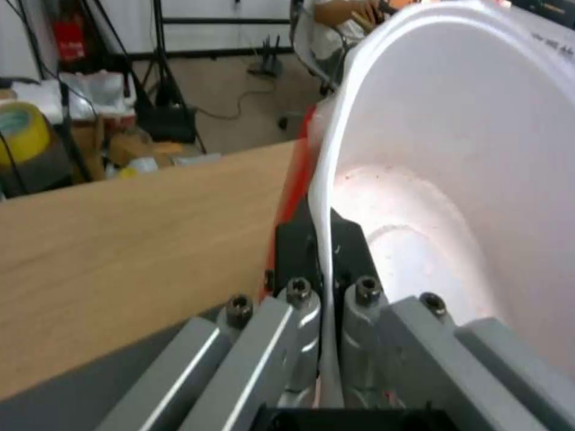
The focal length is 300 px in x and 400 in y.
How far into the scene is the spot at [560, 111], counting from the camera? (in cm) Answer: 18.7 centimetres
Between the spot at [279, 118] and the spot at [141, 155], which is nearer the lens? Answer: The spot at [141, 155]
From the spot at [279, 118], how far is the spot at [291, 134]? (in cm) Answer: 18.3 centimetres
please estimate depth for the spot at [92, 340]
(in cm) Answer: 36.4 centimetres
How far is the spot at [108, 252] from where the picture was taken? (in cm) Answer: 44.2 centimetres
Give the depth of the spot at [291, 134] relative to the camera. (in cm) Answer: 224.3 centimetres
